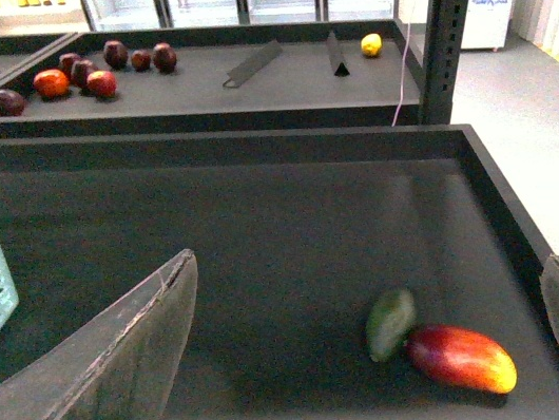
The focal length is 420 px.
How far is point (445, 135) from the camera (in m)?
0.876
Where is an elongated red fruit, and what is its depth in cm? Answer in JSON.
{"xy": [461, 359], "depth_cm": 45.9}
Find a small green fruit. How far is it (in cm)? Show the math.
Location: (390, 322)
Opposite edges: (369, 354), (408, 290)
Apparent size = sqrt((408 - 369)**2 + (354 - 290)**2) = 75 px
Actual size ~ 9.5 cm
Distance = focal length * actual size / apparent size = 420 * 9.5 / 75 = 53.2 cm
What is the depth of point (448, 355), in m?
0.466
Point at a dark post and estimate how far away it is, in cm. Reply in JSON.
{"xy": [450, 10], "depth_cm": 76.2}
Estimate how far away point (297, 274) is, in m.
0.636
